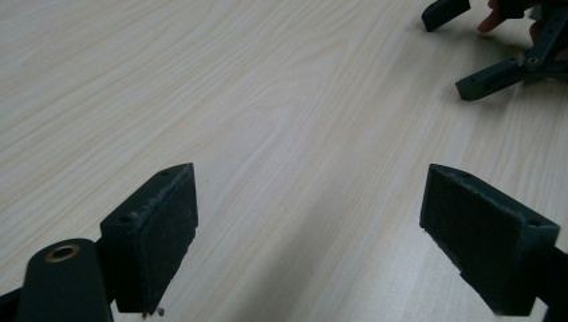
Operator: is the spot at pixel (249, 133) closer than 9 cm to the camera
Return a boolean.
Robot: false
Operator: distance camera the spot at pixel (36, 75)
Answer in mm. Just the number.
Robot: 220
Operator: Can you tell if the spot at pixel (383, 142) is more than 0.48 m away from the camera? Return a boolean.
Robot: false
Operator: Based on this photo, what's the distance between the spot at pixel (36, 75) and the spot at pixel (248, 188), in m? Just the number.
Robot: 0.188
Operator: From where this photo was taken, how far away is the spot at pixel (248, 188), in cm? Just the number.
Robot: 18.4
